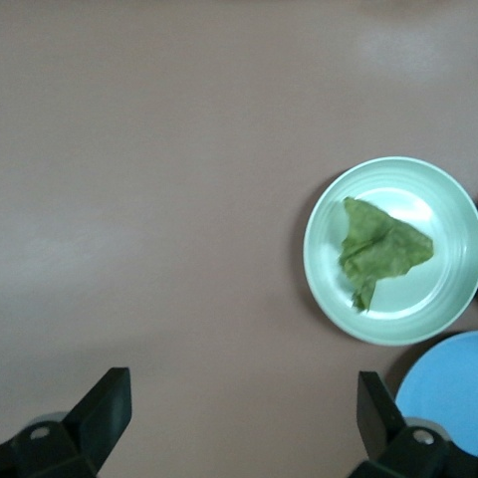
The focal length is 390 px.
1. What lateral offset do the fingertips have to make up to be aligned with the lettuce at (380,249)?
Right by 126 millimeters.
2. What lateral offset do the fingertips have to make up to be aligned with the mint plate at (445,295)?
Right by 202 millimeters.
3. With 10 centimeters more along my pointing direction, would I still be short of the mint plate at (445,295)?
Yes.
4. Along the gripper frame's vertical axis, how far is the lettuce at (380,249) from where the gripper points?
Up by 35 millimeters.
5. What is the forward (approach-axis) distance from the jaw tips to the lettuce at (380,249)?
242 millimeters.
